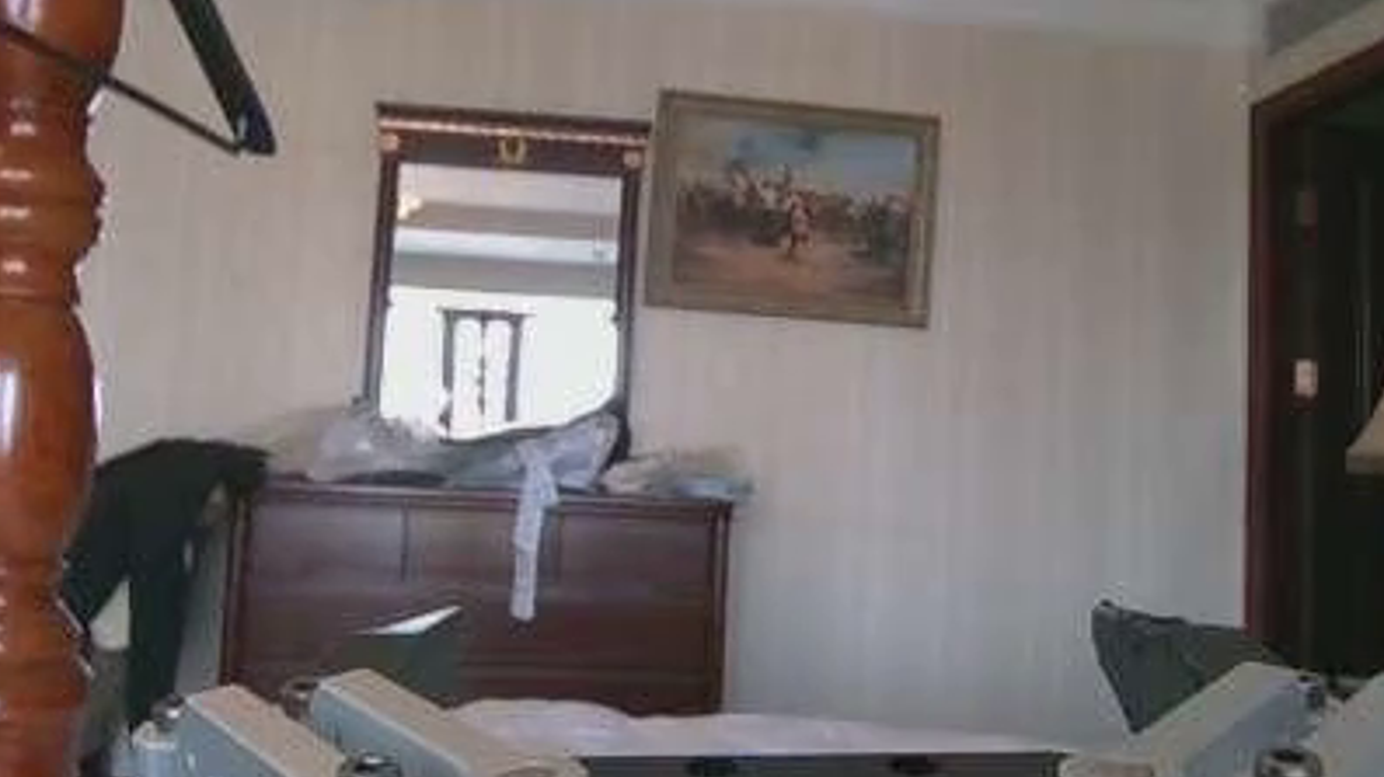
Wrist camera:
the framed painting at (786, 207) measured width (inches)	32.0
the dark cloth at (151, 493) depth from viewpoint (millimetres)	2821
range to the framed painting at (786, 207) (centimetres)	390.6
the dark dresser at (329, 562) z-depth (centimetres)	318.4
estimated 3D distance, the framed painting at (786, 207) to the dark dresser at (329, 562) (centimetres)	158.3
